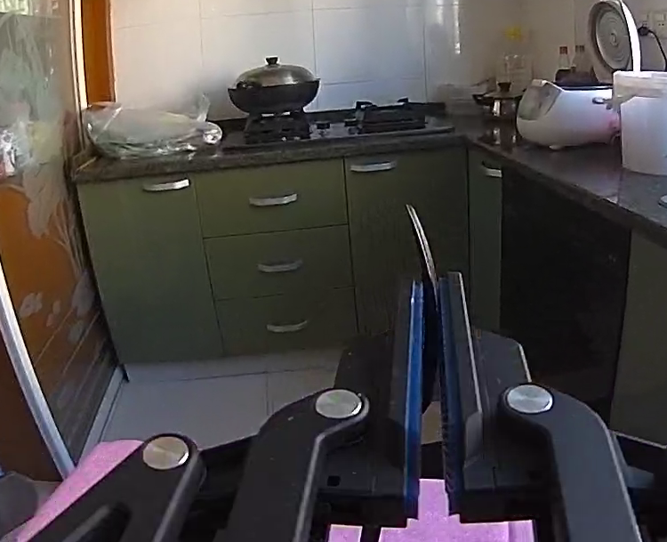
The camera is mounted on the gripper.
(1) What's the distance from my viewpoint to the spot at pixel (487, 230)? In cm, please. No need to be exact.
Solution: 163
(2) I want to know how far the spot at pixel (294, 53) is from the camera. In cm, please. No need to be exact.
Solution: 205
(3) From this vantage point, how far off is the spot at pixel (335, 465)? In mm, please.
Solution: 80
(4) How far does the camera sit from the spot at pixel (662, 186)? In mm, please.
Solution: 952
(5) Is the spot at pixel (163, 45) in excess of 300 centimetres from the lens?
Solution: No.
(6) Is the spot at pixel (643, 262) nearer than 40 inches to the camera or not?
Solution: Yes.
